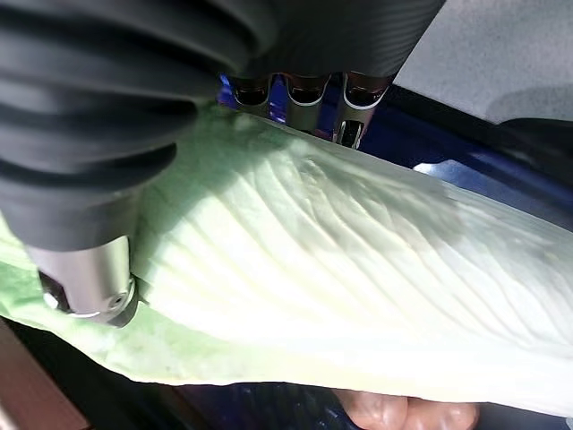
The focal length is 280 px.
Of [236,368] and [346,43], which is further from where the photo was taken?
[236,368]

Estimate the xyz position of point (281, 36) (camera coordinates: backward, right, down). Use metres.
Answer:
(-0.062, 0.002, -0.042)

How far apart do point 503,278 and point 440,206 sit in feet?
0.11

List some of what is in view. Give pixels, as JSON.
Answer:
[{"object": "cabbage", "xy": [358, 269]}]

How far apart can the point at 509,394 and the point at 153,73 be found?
0.520ft

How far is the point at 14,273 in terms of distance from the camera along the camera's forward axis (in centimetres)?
11.1

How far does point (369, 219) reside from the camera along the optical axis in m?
0.09

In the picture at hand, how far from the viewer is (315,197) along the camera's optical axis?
0.09m

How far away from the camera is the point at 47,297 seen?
80mm

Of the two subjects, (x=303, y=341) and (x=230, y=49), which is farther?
(x=303, y=341)

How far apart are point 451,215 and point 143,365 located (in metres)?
0.12

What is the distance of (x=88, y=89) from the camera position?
4.3cm

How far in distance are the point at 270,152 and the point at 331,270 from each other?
0.04 meters

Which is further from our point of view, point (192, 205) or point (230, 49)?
point (192, 205)

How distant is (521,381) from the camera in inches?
4.26

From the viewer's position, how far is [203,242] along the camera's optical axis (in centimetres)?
8.9

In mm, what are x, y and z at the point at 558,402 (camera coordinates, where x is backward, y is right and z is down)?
(-112, 115, 70)

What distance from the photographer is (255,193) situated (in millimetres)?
89
